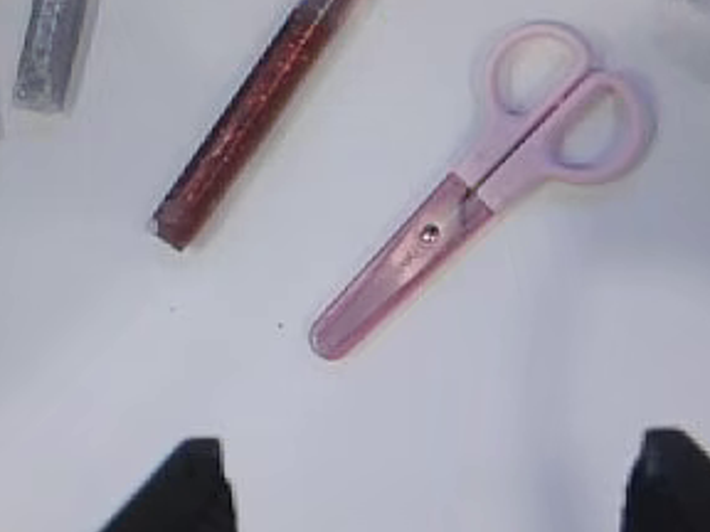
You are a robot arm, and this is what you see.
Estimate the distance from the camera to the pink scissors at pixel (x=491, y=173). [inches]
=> about 14.0 inches
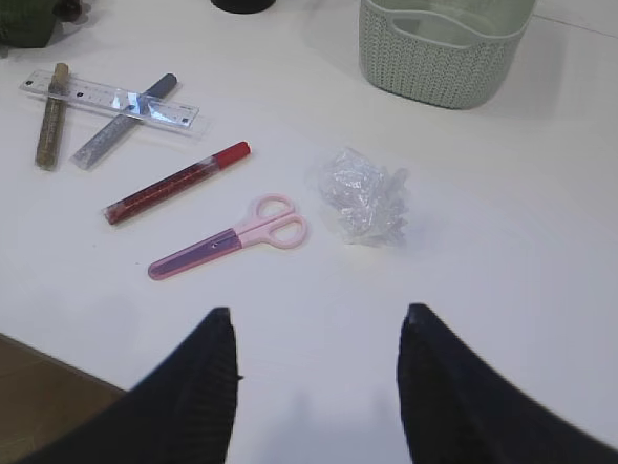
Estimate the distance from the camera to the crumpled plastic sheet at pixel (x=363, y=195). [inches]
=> about 15.6 inches
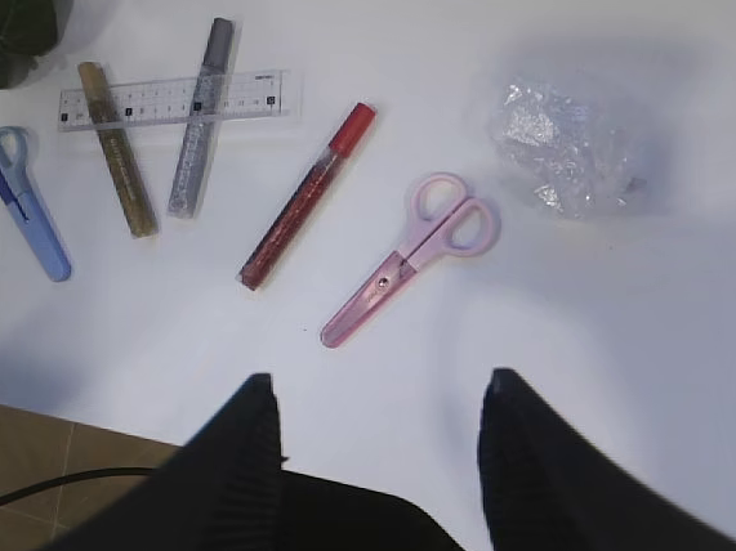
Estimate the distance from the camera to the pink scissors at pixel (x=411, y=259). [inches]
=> about 14.1 inches
